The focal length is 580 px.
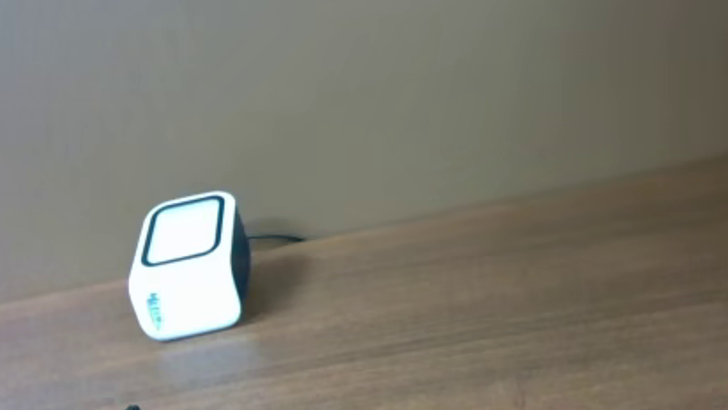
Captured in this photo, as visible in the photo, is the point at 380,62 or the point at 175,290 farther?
the point at 380,62

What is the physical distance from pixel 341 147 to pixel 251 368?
0.254 meters

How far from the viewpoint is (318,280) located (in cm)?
55.5

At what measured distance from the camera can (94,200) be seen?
63.3 cm

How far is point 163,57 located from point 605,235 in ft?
1.469

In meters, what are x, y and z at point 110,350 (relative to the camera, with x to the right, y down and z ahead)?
(-0.221, 0.129, 0.523)

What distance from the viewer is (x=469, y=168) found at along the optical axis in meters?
0.612

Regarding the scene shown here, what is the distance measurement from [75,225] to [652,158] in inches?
24.80

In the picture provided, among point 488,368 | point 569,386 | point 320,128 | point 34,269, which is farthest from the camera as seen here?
point 34,269

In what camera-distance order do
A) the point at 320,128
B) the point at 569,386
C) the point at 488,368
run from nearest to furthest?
the point at 569,386, the point at 488,368, the point at 320,128

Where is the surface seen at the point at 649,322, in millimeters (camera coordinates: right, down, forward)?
(201, 82, 380)

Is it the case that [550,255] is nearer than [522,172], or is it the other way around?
[550,255]

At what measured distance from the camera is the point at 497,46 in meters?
0.564

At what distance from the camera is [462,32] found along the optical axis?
56.0cm

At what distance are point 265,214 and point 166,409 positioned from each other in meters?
0.256

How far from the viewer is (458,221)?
599 mm

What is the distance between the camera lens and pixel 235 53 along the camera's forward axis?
0.572 meters

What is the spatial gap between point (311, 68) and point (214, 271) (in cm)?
21.9

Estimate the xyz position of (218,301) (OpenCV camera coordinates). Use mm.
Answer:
(-123, 83, 501)

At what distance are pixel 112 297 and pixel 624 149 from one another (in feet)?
1.863

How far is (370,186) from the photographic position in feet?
2.042

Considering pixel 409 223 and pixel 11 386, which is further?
pixel 409 223

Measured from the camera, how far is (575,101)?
582 millimetres
